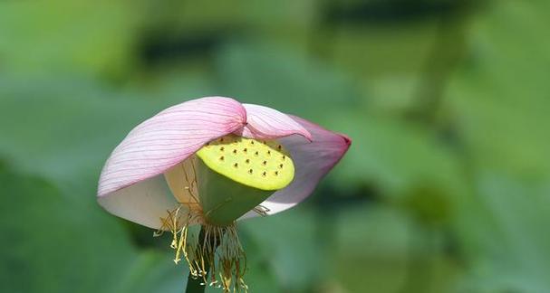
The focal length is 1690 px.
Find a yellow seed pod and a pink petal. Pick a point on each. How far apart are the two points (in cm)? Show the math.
Yellow seed pod: pixel (249, 162), depth ≈ 76.1 cm
Pink petal: pixel (163, 147), depth ≈ 74.9 cm
Difference in the image plane ≈ 3.9 cm
Depth difference = 76.1 − 74.9 = 1.2 cm
Straight-line distance = √(difference in the image plane² + depth difference²) = √(3.9² + 1.2²) = 4.1 cm
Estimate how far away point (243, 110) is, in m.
0.771
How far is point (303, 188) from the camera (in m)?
0.833
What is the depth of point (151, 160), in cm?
74.4
